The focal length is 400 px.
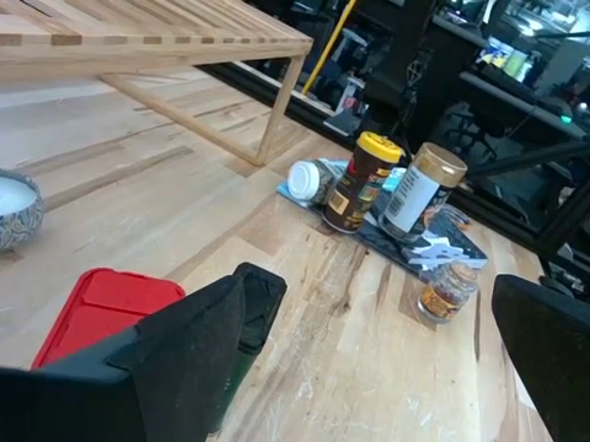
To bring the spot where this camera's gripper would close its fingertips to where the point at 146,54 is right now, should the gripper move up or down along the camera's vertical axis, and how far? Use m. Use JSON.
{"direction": "up", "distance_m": 0.107}

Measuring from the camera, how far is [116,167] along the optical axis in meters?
0.403

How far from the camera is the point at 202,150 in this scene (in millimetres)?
497

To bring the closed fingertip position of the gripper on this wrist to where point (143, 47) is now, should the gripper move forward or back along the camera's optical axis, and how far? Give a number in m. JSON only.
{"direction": "forward", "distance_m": 0.101}

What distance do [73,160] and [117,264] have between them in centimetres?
14.2

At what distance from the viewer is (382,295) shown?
39.9 cm

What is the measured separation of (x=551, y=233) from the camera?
0.647 metres

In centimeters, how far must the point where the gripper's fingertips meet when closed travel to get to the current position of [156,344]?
5.7

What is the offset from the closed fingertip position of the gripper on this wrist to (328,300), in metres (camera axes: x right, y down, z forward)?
(0.013, 0.052, 0.254)

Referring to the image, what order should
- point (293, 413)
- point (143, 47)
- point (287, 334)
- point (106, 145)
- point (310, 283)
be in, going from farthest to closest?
point (106, 145), point (310, 283), point (287, 334), point (293, 413), point (143, 47)

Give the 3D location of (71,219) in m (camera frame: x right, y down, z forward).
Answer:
(-0.174, -0.001, 0.324)

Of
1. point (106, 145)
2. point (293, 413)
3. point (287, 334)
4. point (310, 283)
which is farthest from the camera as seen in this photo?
point (106, 145)

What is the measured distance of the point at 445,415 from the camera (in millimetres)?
302

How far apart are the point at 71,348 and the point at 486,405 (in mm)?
321

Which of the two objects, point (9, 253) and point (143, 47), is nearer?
point (143, 47)

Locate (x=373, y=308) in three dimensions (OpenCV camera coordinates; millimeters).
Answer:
(75, 84, 376)

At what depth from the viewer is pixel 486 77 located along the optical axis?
92.1 cm

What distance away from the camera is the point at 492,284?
50.5 centimetres

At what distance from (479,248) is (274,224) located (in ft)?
1.118

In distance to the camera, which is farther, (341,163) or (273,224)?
(341,163)

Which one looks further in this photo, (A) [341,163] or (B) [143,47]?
(A) [341,163]

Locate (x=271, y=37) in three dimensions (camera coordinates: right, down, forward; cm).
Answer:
(-2.0, -16.0, 35.0)

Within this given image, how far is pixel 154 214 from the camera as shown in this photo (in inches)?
14.50

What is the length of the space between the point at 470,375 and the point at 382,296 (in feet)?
0.351

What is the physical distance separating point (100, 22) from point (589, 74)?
14.177ft

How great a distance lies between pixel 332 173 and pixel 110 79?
0.331 meters

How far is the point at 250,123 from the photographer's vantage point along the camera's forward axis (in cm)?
62.9
